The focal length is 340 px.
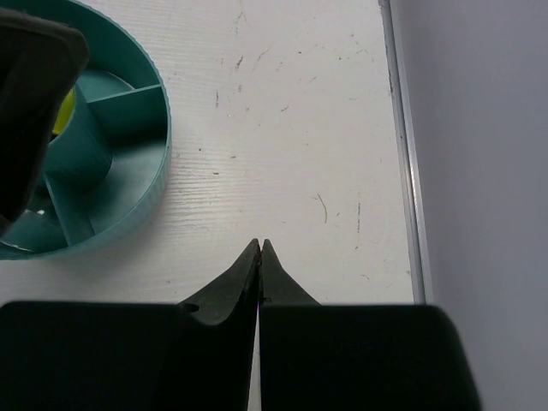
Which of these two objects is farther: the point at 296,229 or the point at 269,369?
the point at 296,229

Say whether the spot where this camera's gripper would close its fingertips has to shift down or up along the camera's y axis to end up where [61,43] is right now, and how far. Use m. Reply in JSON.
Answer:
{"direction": "up", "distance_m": 0.074}

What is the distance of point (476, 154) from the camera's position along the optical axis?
1.080 feet

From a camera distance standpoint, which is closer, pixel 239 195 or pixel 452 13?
pixel 239 195

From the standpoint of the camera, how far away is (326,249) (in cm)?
31.3

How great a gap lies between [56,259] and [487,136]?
0.390 m

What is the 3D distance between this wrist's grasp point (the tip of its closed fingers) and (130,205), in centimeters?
14.4

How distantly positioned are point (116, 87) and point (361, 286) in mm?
269

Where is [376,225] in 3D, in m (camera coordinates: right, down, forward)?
(0.101, 0.015, 0.332)

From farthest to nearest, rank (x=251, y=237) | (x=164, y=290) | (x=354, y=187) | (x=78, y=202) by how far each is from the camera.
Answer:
(x=354, y=187) → (x=251, y=237) → (x=164, y=290) → (x=78, y=202)

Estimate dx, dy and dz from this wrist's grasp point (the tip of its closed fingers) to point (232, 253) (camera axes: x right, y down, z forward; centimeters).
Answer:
(-3.0, 2.0, 13.9)

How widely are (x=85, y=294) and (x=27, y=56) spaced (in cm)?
19.9

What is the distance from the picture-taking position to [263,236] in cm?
29.8

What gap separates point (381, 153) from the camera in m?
0.345

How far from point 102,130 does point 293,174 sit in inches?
6.46

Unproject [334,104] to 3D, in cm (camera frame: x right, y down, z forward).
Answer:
(6.1, -10.6, 33.7)

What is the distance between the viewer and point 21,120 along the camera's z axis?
11.0cm

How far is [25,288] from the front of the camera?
24.3 centimetres

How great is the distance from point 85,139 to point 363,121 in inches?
10.22

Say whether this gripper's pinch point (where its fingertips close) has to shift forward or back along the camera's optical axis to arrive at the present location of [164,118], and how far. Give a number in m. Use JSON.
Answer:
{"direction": "forward", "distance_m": 0.077}

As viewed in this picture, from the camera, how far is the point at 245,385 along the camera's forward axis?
6.7cm

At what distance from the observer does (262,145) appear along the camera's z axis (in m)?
0.310

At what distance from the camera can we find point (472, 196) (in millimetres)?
336

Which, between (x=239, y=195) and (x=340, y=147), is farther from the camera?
(x=340, y=147)

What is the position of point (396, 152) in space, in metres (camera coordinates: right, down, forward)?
(0.129, -0.061, 0.352)

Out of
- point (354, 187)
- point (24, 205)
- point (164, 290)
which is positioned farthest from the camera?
point (354, 187)

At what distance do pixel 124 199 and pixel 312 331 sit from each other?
0.246 meters
